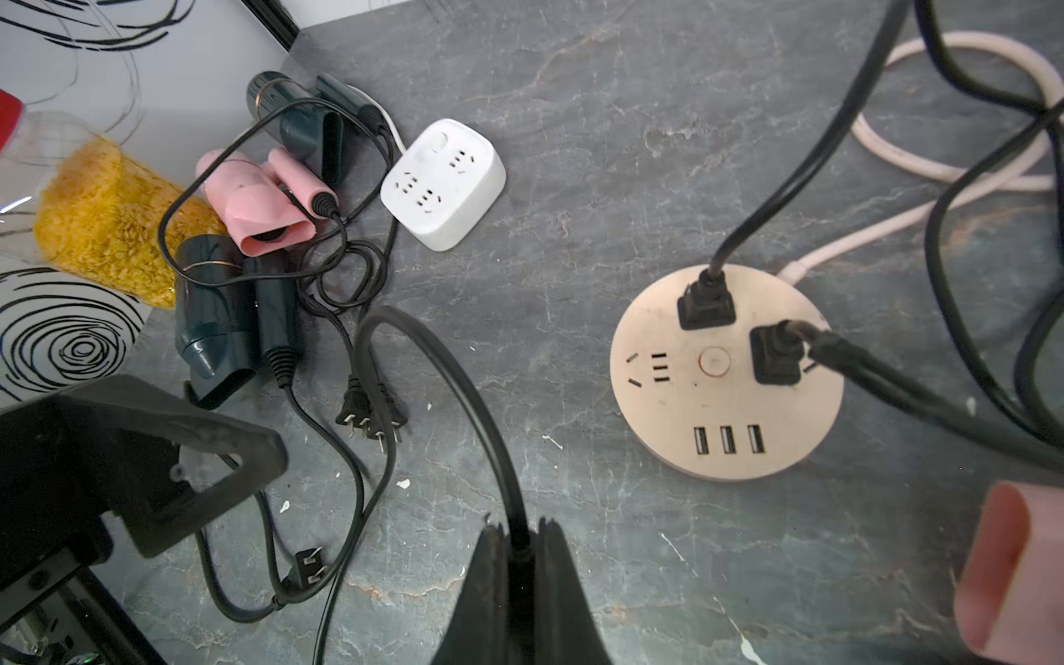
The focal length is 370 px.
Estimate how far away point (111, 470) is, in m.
0.14
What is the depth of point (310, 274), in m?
0.37
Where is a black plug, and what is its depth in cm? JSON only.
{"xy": [707, 308], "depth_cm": 18.6}
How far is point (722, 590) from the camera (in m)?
0.19
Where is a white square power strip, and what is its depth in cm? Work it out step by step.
Pixel: (445, 181)
Opposite edges: (405, 226), (484, 137)
Apparent size = √((484 - 405)² + (226 - 137)²) = 119 px
Physical size ≈ 9.6 cm
Distance = focal length · physical size / apparent size = 370 · 9.6 / 119 = 29.8 cm
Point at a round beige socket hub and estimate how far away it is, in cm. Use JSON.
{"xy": [726, 428], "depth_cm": 18.5}
